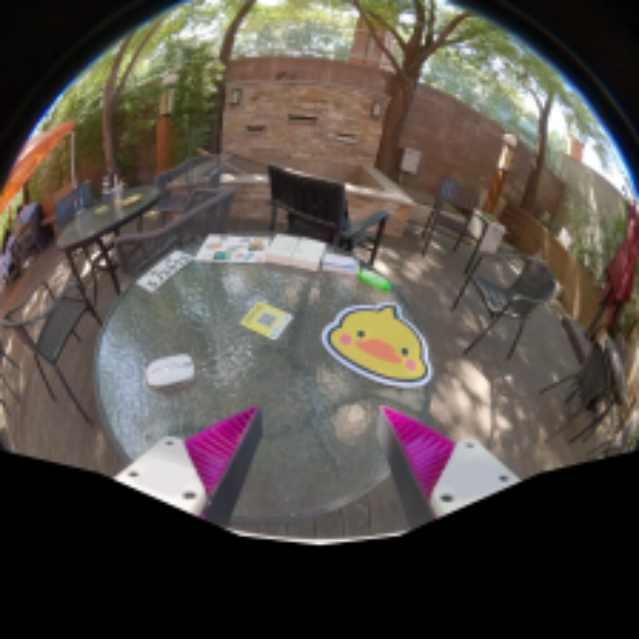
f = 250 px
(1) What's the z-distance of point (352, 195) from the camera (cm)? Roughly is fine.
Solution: 227 centimetres
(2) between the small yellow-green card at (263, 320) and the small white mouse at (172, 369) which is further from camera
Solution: The small yellow-green card
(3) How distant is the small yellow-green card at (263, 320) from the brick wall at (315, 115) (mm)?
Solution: 3993 millimetres
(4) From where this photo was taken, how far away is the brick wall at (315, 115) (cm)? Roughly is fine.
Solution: 293 centimetres
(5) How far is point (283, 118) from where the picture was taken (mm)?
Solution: 2923 millimetres
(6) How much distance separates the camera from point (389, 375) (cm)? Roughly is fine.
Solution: 47 centimetres
